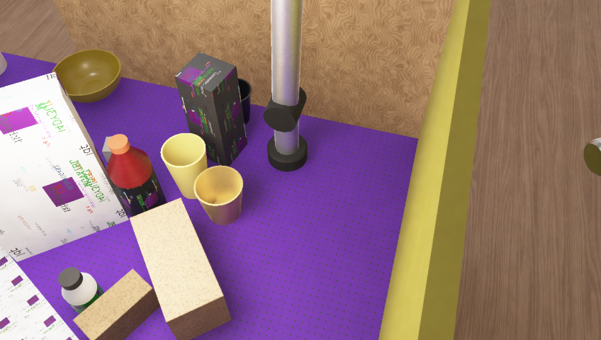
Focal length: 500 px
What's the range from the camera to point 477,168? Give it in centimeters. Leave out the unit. 183
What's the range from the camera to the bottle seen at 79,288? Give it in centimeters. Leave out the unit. 72
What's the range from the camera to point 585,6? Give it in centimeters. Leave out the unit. 240
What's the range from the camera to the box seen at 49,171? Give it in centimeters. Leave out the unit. 74
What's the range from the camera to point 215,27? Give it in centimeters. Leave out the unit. 130
